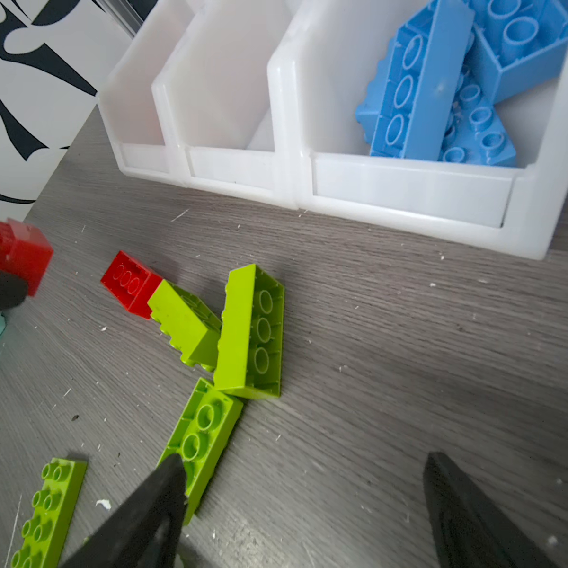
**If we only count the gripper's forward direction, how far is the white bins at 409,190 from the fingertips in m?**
Roughly 0.078 meters.

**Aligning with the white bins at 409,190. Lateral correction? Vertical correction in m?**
0.045 meters right and 0.060 meters up.

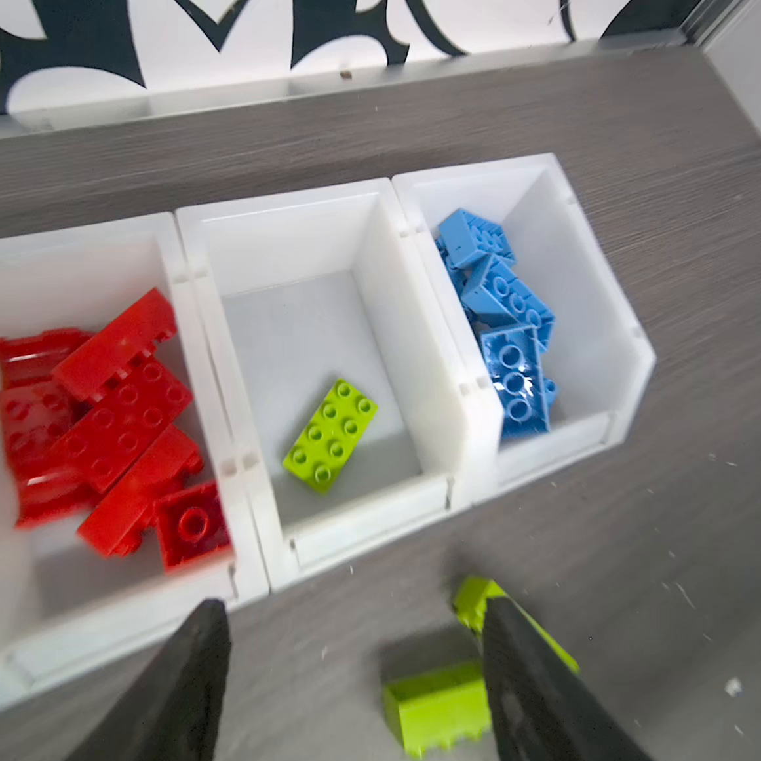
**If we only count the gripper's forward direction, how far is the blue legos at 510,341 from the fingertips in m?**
Roughly 0.185 meters.

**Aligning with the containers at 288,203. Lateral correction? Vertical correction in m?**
0.031 meters left and 0.059 meters up.

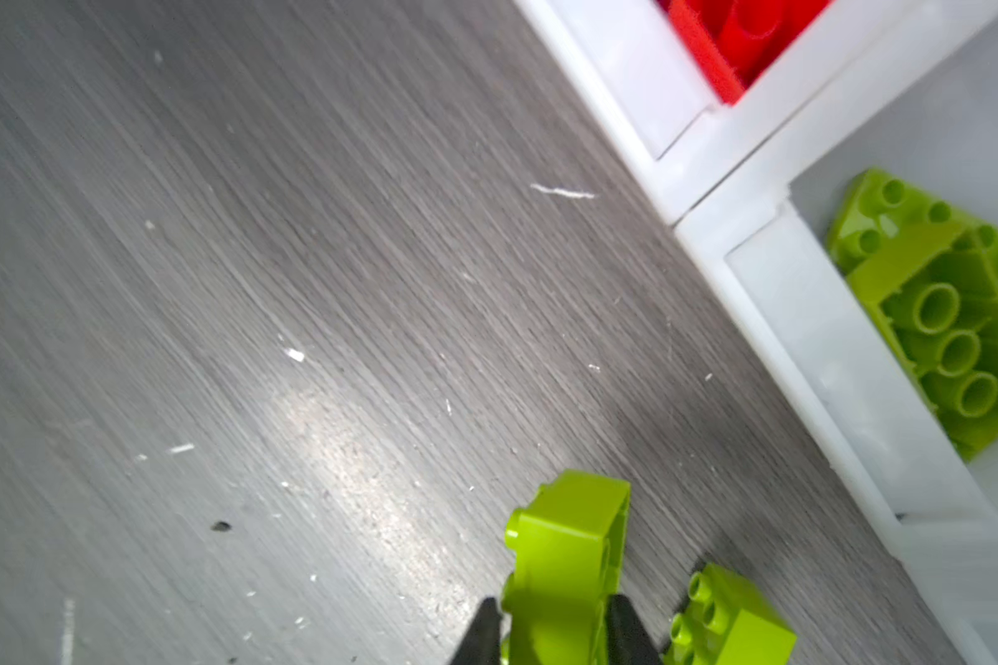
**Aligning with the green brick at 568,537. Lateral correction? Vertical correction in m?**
0.003 meters right and 0.019 meters up.

